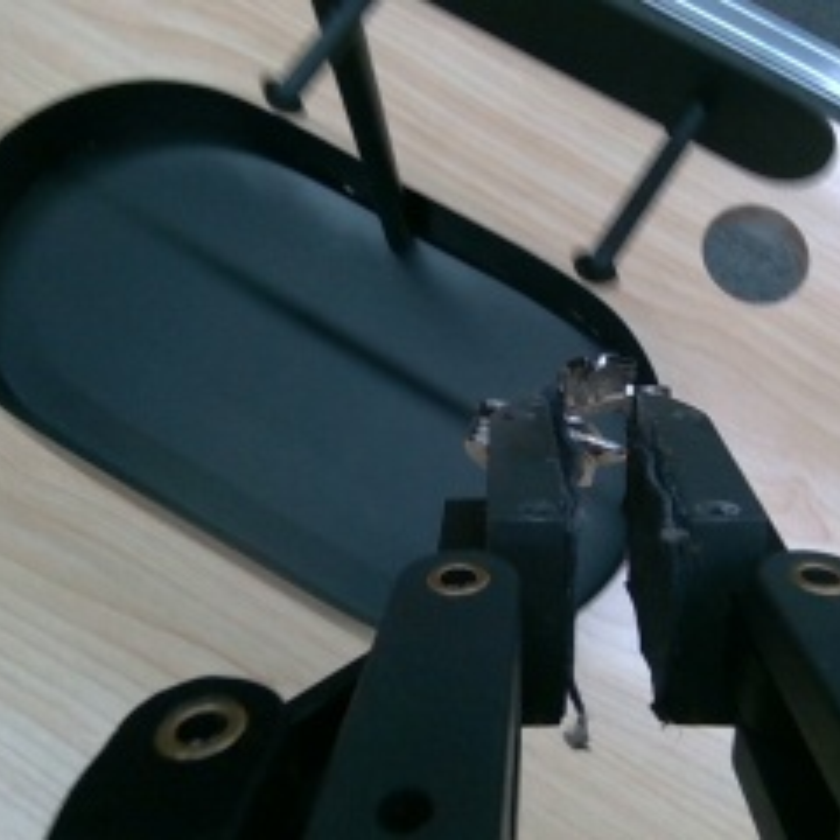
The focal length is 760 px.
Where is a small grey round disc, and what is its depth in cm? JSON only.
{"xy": [761, 257], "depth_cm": 34.5}
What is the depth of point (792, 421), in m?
0.325
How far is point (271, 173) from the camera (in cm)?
33.4
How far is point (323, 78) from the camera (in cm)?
34.2
